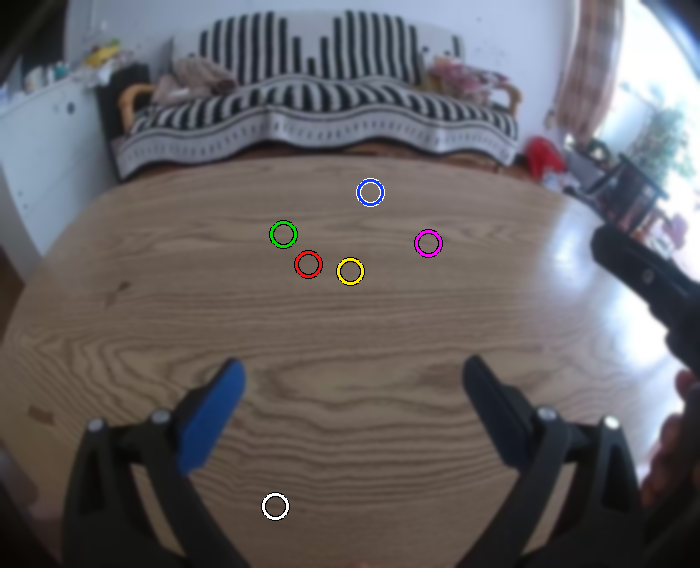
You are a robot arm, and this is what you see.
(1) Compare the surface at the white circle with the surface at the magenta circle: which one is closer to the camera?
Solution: The surface at the white circle.
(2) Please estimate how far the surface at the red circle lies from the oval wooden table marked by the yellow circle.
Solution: 4.0cm.
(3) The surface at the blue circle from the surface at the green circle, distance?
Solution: 13.8cm.
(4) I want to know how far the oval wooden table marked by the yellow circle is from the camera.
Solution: 24.7cm.
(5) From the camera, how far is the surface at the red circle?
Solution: 25.0cm.
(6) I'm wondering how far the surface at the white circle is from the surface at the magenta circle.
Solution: 27.7cm.
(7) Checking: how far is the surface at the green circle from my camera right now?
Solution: 27.7cm.
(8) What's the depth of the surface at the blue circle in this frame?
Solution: 34.7cm.
